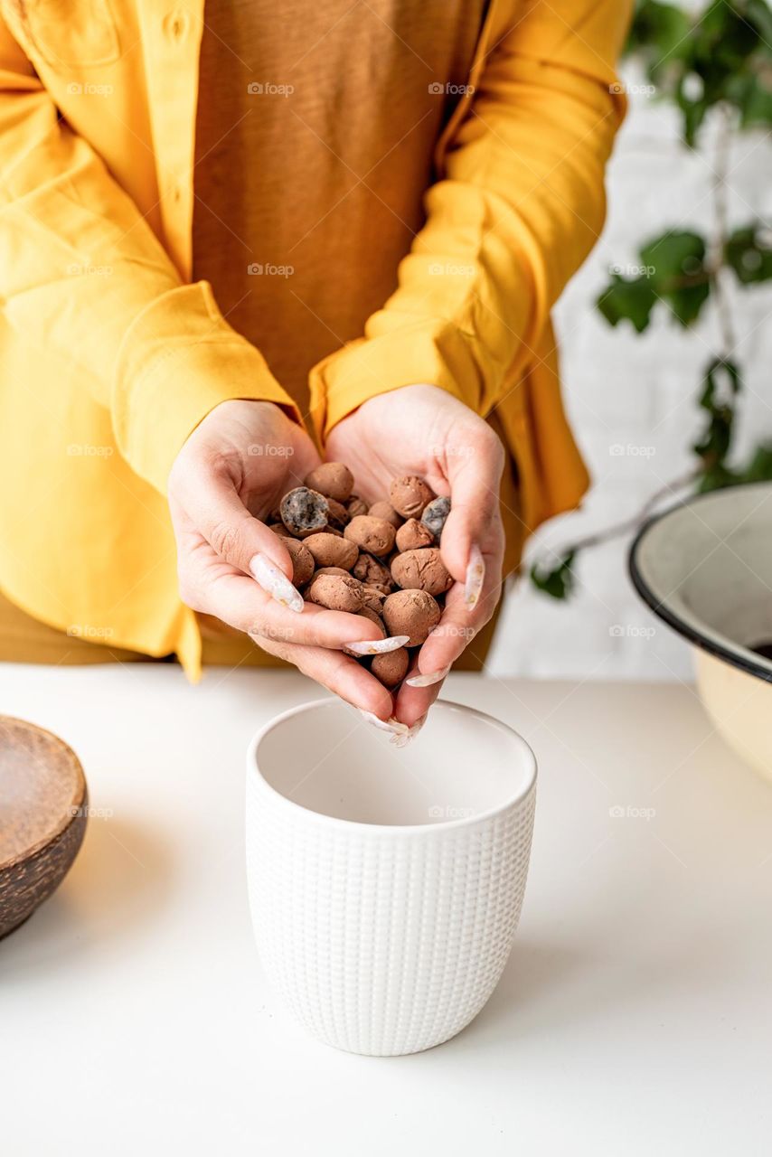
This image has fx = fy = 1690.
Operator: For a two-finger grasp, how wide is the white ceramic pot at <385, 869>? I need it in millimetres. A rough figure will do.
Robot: 126 mm
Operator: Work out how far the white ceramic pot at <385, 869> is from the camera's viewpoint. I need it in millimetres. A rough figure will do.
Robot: 747 mm
